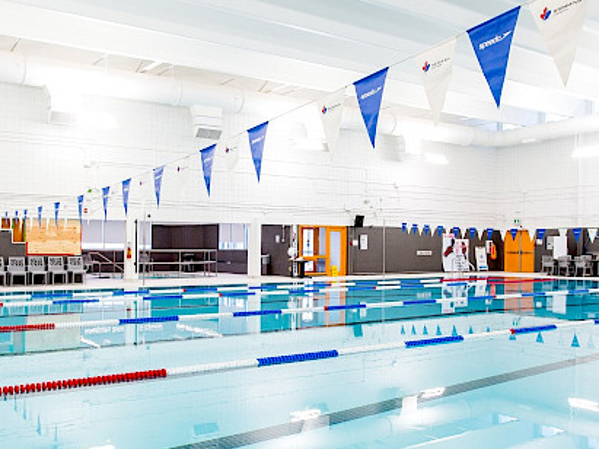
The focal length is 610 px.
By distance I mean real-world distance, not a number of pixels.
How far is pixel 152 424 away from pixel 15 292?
36.6ft

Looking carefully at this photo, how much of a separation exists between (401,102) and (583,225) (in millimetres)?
9541

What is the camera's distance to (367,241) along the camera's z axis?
21.1m

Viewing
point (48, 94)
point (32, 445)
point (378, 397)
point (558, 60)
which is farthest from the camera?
point (48, 94)

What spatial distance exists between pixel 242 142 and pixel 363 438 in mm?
14508

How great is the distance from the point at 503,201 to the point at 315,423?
69.3 feet

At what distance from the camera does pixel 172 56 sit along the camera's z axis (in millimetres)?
11973

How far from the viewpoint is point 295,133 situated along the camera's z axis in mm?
16735

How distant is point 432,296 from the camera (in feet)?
42.6

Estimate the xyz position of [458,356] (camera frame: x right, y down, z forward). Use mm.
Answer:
(1538, 1288, 5892)

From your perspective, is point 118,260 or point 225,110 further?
point 118,260

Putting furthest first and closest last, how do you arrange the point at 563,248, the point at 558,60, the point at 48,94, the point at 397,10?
the point at 563,248 → the point at 48,94 → the point at 397,10 → the point at 558,60

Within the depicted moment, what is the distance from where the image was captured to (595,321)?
8.54 m

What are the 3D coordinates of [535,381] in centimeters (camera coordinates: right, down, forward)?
(186, 124, 480)

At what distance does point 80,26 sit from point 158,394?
857 cm

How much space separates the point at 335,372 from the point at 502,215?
1969cm

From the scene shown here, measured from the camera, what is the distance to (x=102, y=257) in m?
22.8

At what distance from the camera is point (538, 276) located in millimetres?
21231

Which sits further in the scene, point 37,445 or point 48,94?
point 48,94

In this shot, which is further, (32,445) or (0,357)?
(0,357)

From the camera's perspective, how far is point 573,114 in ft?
60.9

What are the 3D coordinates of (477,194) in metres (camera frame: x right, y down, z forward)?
(6.63, -1.07, 23.10)

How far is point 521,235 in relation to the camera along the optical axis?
2306 centimetres
